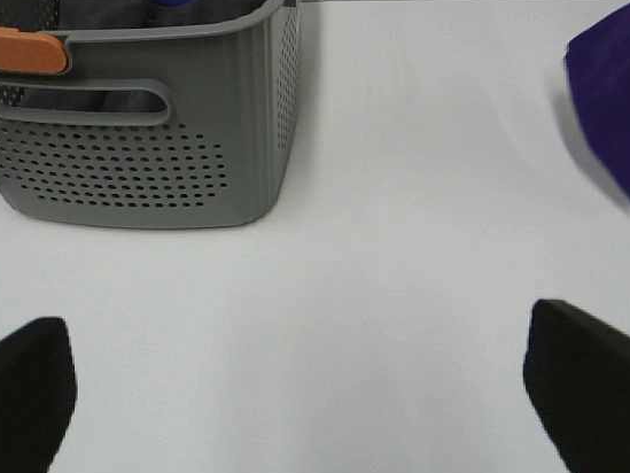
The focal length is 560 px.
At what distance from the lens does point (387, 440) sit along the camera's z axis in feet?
1.105

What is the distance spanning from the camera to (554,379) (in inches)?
4.46

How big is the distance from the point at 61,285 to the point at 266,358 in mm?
153

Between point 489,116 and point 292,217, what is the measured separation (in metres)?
0.207

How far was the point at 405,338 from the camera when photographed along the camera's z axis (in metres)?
0.374

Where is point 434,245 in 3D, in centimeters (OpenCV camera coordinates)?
(8.7, 0.6, 41.8)

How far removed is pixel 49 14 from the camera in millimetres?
477

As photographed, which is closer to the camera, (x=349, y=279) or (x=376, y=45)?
(x=349, y=279)

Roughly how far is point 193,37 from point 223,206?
141 mm

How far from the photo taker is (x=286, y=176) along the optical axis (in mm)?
456

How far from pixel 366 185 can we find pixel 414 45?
7.85 inches

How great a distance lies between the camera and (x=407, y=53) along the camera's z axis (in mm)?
559

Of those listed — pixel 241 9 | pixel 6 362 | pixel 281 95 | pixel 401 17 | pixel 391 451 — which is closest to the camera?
pixel 6 362

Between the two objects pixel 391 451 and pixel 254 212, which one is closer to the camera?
pixel 391 451

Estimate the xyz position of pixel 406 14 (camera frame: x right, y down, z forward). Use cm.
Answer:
(9.8, -23.8, 59.9)

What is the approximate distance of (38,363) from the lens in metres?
0.105

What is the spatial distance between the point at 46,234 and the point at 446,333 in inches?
11.54

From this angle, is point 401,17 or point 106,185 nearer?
point 106,185

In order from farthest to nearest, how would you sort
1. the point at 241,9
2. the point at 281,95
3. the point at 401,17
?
the point at 401,17 → the point at 241,9 → the point at 281,95

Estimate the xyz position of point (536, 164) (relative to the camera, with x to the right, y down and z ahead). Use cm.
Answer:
(18.0, -5.9, 46.9)

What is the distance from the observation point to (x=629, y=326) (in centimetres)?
37.0

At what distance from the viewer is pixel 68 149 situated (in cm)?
34.9

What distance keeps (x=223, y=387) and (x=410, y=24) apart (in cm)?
42.3
